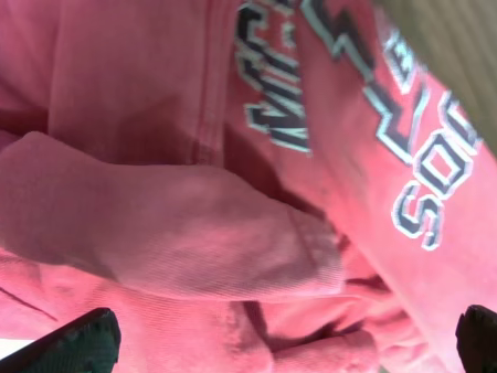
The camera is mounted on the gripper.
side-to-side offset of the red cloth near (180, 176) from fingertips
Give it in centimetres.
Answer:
Close to 3.4 centimetres left.
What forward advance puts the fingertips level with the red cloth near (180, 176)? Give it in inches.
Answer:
1.4 inches in the pointing direction.
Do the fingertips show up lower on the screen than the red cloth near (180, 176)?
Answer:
Yes.
